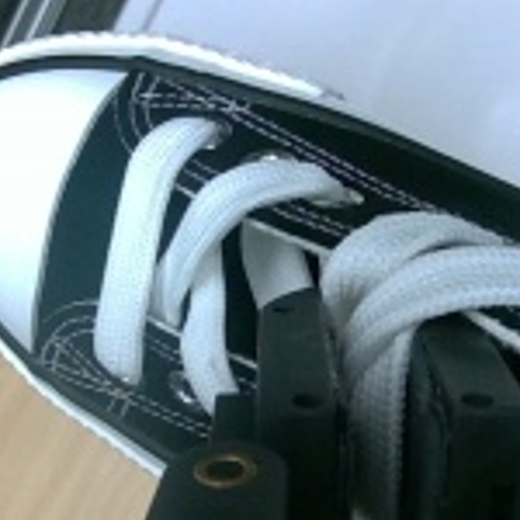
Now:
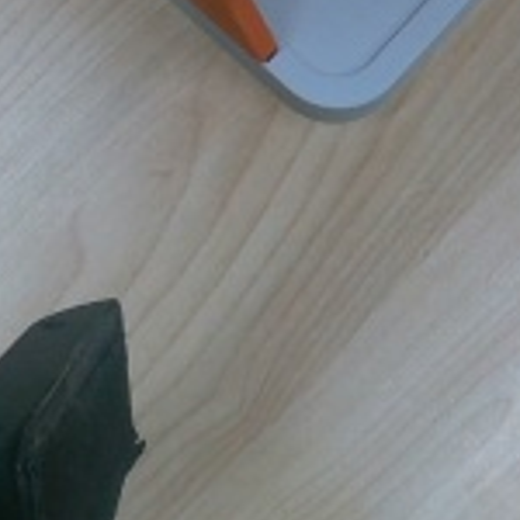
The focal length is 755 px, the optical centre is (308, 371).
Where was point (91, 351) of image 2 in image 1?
on the gripper
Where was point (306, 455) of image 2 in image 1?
out of view
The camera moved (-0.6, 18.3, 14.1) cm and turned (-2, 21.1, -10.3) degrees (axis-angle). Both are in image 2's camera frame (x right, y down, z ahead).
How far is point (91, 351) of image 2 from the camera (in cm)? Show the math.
Same point in image 1: it moves with the camera, so can't triangulate
Depth ≈ 9.3 cm
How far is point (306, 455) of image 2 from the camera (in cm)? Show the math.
Same point in image 1: out of view, so can't triangulate
Depth ≈ 22.6 cm
